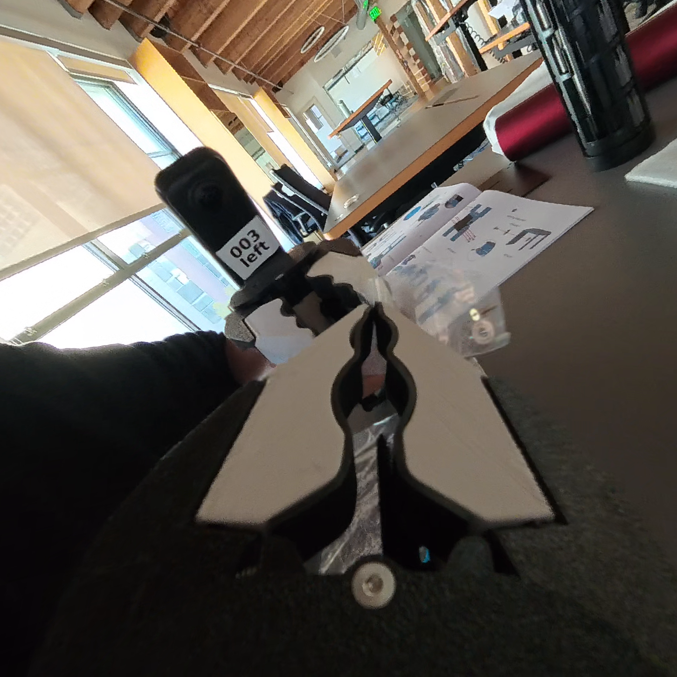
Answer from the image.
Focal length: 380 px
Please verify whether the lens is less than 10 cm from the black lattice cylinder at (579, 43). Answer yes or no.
No.

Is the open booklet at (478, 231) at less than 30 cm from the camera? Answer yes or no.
No.

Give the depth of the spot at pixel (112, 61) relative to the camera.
393.3 cm.

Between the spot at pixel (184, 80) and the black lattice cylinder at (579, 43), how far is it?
517.5 cm.

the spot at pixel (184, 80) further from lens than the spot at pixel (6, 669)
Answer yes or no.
Yes.

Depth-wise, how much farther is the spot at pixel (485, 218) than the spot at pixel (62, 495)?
11.2 cm.

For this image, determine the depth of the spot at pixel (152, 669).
4.6 cm.

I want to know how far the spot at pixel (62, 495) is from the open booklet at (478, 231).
45.5 cm.

